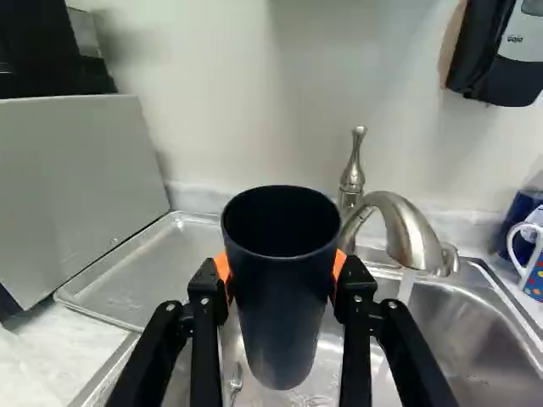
camera range to the spot at pixel (371, 173):
48 cm
dist the spot at pixel (241, 49) to the spot at pixel (243, 220):
45 cm
real distance the spot at pixel (371, 173) to the spot at pixel (81, 296):
63 cm
shallower of the spot at pixel (241, 49) and the spot at pixel (383, 187):
the spot at pixel (241, 49)
the spot at pixel (423, 59) → the spot at pixel (480, 350) length:
54 cm
range to the spot at pixel (423, 59):
36 cm
